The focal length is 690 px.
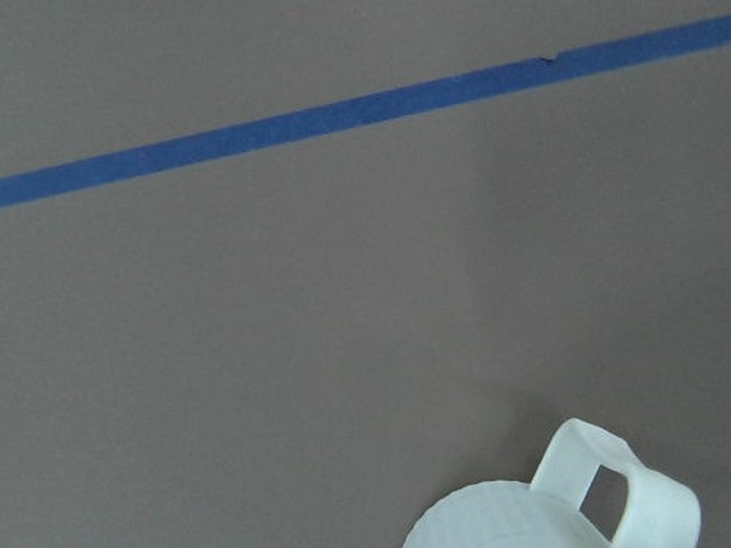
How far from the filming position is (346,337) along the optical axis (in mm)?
245

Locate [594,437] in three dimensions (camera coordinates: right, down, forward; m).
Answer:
(0.072, 0.051, 0.215)

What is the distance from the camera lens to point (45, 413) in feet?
0.815

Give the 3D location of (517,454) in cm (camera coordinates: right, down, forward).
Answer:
(5.4, 6.4, 24.3)

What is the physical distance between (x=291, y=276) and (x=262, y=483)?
0.075 metres

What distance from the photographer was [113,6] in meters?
0.248

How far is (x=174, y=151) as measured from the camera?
0.247 m

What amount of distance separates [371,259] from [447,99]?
62mm

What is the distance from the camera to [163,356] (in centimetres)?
24.7

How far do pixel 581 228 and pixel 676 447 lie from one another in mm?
85

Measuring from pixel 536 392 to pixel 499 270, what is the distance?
45 mm

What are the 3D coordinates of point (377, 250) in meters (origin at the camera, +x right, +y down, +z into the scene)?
(0.004, -0.008, 0.245)

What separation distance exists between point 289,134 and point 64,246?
8.9 centimetres

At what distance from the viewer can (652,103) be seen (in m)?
0.242

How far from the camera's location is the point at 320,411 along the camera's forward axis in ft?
0.805

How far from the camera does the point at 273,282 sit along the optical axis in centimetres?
24.6

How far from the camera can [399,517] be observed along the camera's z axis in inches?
9.62

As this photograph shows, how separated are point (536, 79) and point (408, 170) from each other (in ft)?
0.178
